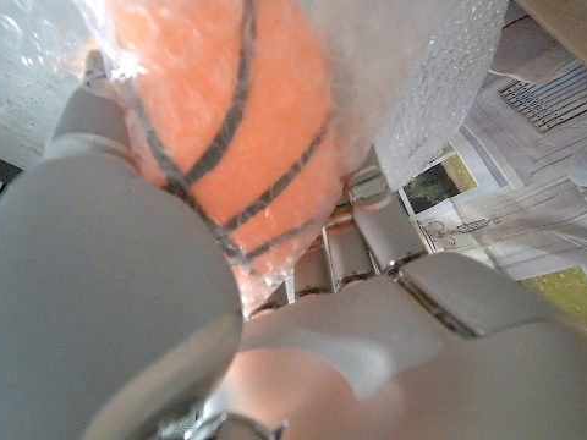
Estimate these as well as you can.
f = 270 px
How far back from the lens is point (517,182)? Answer in centimeters. Answer in JSON.

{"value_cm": 51.8}

From the camera's point of view, is point (506,161) more than 86 cm away? Answer in JSON.

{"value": false}

dist point (527,49) to point (516,265)? Answer in centimeters. Answer in JSON.

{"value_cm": 44.6}

Estimate the camera's range to point (516,265). Answer in centimeters. Answer in JSON.

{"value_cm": 44.3}

farther from camera: point (527,49) or point (451,247)? Answer in JSON.

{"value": "point (527,49)"}

